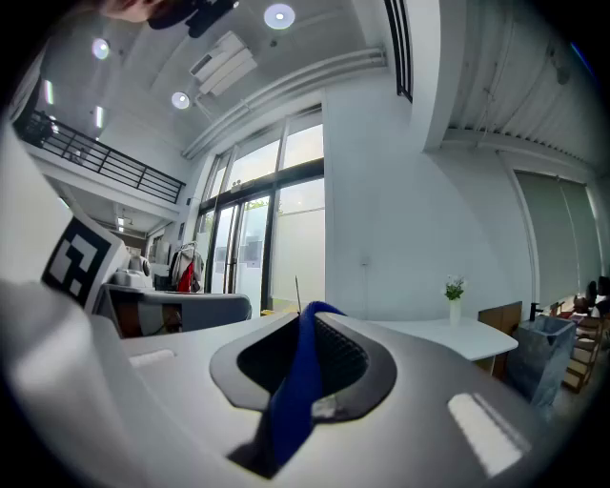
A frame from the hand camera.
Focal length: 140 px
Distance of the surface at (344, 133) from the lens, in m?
The depth is 1.551 metres.
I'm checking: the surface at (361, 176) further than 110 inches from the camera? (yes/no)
no
